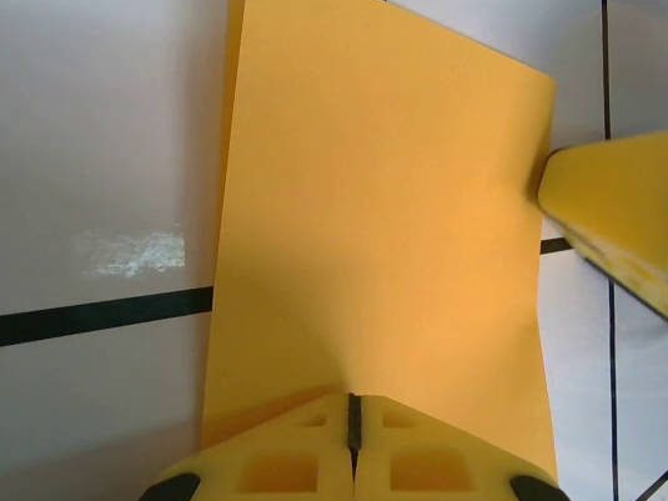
Estimate the camera's range to pixel x=478, y=294. A rough figure will do.
Answer: ~12 cm
Which has the lower depth value, pixel x=59, y=43 or pixel x=518, y=340?
Answer: pixel x=59, y=43
Please tell me the depth of pixel x=502, y=274 as seen from the camera. A rough figure will do.
Answer: ~13 cm
Compare the depth of pixel x=561, y=99 and pixel x=662, y=497; which is closer to the camera?
Answer: pixel x=561, y=99
I want to know how far pixel x=241, y=416 is from the camera. A rough figure will do.
Answer: ~8 cm
Pixel x=241, y=416 and pixel x=518, y=340: distance? A rough figure will do.
Answer: ~8 cm
